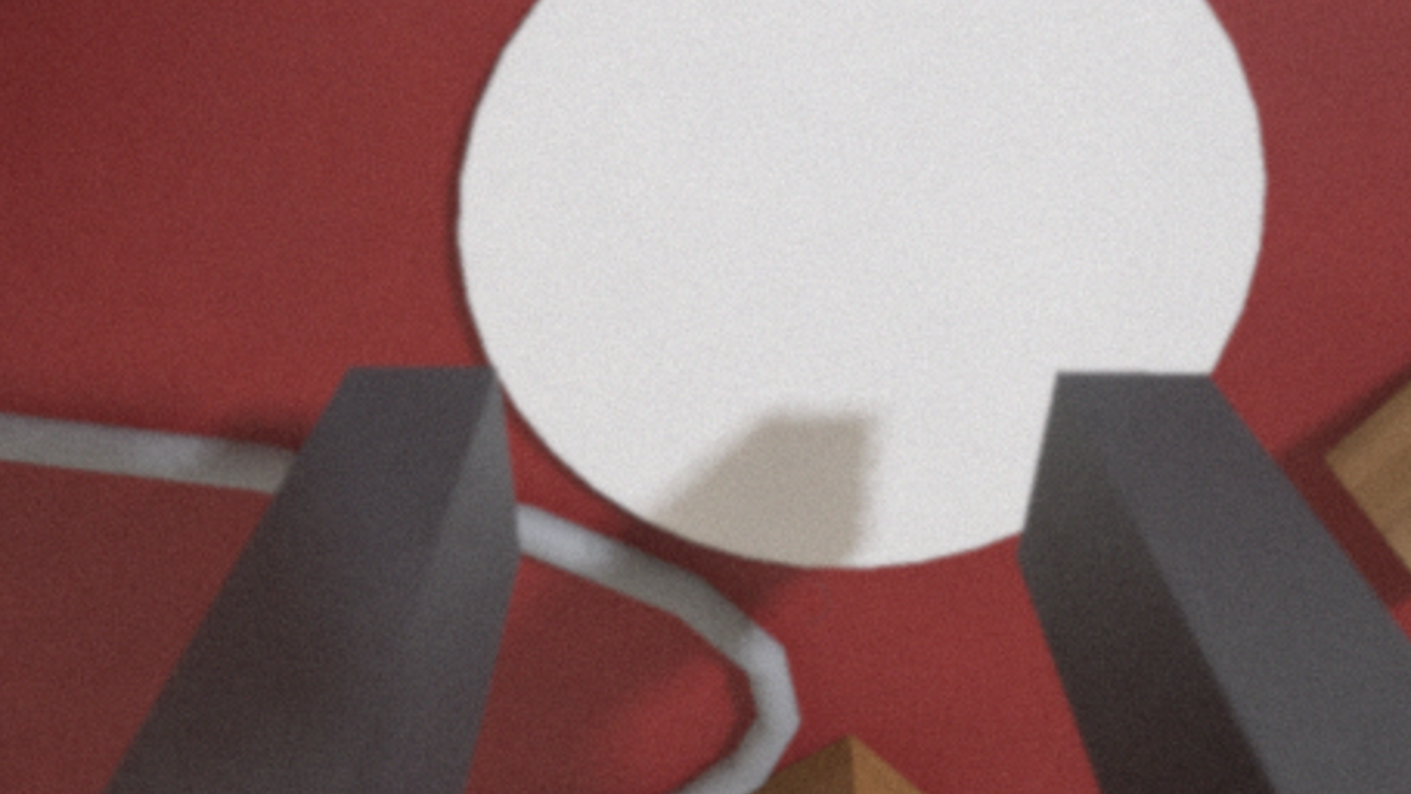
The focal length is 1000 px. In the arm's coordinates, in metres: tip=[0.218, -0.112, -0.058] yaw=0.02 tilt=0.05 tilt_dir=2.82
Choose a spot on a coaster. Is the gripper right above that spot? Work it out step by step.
Coaster: pixel (854, 196)
Spot straight below the gripper: (771, 312)
Error right in the image ≈ 0.009 m
Error up in the image ≈ 0.016 m
Image right, in the arm's axes = (cos(yaw), sin(yaw)) = (cos(0.02), sin(0.02)) = (1.000, 0.020)
Image up, in the arm's axes = (-sin(yaw), cos(yaw)) = (-0.020, 1.000)
Move = error right * image right + error up * image up = 0.009 * (1.000, 0.020) + 0.016 * (-0.020, 1.000) = (0.009, 0.016) m
New position = tip + move = (0.218, -0.112) + (0.009, 0.016) = (0.227, -0.096) m
Length of the move = sqrt(0.009^2 + 0.016^2) = 0.018 m
Lined up (within 0.02 m)? 0.018 < 0.02, so yes
